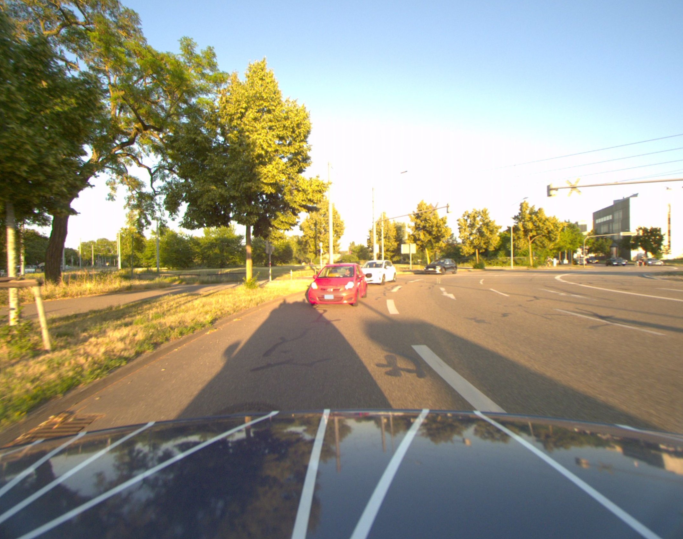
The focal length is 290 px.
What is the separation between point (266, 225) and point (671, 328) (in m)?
15.3

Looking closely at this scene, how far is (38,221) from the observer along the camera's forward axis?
16.1 feet

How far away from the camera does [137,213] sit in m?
16.9

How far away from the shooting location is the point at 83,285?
14.1 m

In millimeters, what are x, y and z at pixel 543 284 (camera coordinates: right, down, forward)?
(11366, 812, 17121)

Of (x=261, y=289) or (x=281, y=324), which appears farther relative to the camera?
(x=261, y=289)

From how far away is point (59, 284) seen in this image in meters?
14.3

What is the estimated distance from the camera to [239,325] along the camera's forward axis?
25.5 ft

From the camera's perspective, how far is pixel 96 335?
6162 millimetres

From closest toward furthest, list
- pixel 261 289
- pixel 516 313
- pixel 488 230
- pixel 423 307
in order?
pixel 516 313, pixel 423 307, pixel 261 289, pixel 488 230

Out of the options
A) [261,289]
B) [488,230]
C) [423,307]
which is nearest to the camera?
[423,307]

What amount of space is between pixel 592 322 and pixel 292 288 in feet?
41.8

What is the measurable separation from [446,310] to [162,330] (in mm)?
8116

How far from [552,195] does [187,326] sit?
77.8 ft

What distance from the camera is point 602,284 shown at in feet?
51.5

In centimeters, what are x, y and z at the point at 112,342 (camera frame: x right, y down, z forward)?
(-456, 145, 560)

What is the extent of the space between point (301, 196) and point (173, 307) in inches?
293

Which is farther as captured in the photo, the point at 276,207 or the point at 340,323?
the point at 276,207

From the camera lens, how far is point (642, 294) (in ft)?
39.2

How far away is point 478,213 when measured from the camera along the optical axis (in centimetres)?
4399

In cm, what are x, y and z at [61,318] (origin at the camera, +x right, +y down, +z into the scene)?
(-848, 147, 844)

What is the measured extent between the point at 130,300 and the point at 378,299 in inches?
413
